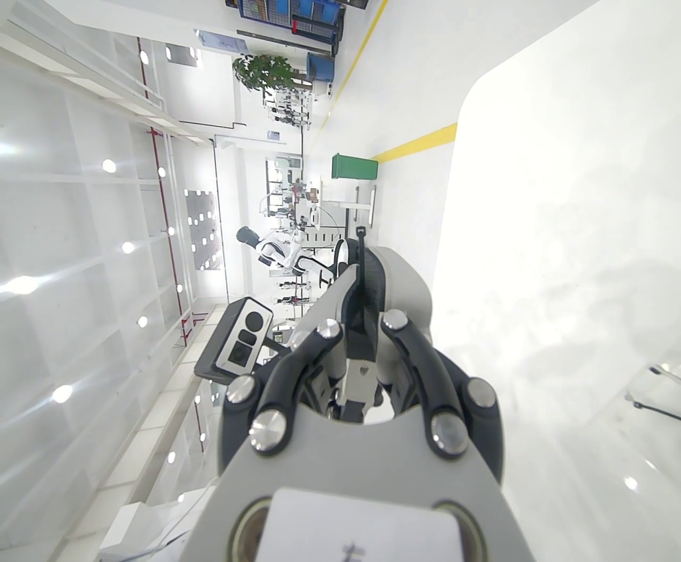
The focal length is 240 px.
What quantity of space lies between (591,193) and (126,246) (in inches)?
267.12

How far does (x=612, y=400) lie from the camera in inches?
8.22

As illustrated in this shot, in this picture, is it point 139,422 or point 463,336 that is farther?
point 139,422

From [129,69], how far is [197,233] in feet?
11.789

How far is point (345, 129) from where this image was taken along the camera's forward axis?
3.703 metres

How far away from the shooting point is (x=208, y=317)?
7171 mm

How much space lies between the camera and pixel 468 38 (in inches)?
51.91

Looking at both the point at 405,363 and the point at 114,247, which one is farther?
the point at 114,247

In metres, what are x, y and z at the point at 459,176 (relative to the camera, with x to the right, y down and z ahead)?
(0.167, -0.147, 0.400)

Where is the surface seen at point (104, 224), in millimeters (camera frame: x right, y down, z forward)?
(-4793, -724, 4437)

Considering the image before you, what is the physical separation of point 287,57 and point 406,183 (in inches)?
163.51

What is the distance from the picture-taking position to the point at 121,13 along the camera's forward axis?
320.4 centimetres

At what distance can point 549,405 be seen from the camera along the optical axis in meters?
0.260

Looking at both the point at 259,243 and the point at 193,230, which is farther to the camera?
the point at 193,230

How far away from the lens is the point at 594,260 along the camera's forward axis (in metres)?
0.222

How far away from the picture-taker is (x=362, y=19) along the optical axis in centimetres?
296.5

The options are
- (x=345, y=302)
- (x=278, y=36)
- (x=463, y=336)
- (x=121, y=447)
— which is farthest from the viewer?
(x=121, y=447)

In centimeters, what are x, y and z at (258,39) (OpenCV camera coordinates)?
(-165.1, -360.9, 383.7)

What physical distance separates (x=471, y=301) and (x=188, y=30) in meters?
5.585

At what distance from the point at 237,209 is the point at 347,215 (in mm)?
4481

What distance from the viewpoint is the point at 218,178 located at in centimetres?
640.5

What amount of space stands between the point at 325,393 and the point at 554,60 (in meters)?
0.387

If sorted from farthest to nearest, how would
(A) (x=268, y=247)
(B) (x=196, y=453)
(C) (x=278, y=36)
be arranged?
(B) (x=196, y=453), (C) (x=278, y=36), (A) (x=268, y=247)
